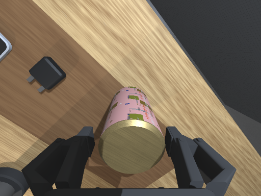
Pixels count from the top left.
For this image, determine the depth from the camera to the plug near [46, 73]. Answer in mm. About 191mm
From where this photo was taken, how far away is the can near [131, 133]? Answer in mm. About 107mm
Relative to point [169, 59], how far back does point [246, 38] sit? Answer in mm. About 284mm
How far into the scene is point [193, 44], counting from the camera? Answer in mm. About 874mm
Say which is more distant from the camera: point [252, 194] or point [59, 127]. Point [252, 194]
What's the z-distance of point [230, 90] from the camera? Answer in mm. About 935mm
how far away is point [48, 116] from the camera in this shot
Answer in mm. About 236mm
